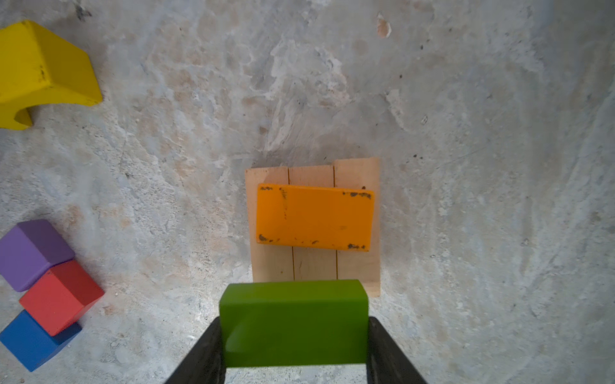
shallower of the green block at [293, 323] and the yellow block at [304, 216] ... green block
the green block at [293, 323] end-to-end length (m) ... 0.058
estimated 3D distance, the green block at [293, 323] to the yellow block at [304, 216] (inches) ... 1.8
